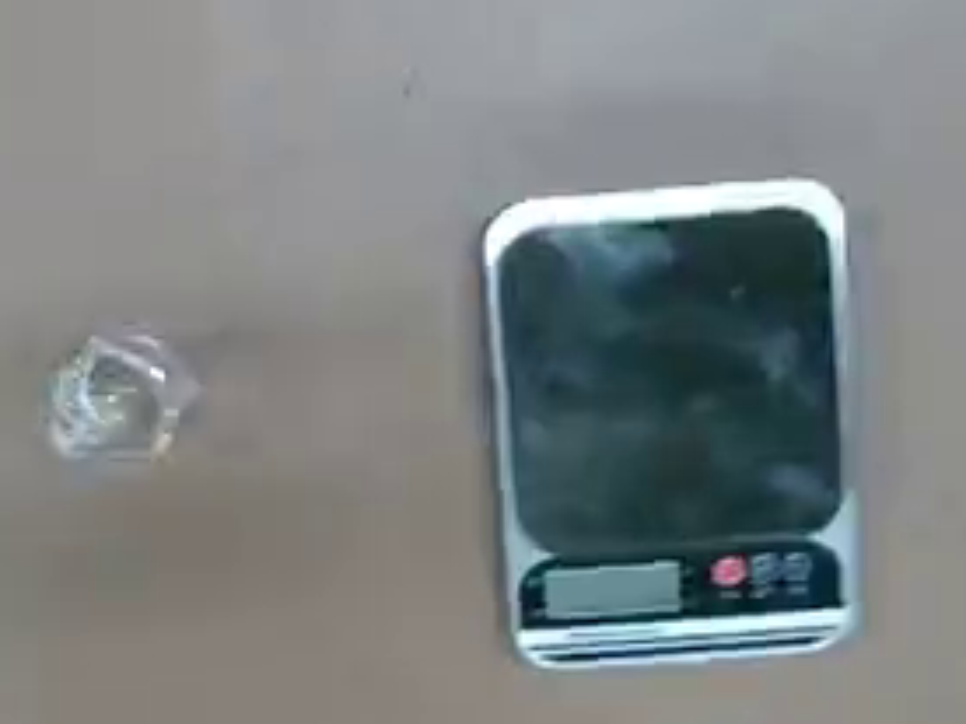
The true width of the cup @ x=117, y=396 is 6.4 centimetres.
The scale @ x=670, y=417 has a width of 14.6 centimetres.
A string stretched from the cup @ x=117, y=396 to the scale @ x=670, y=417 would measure 23.7 centimetres.
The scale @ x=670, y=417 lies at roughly 56.4 centimetres from the camera.
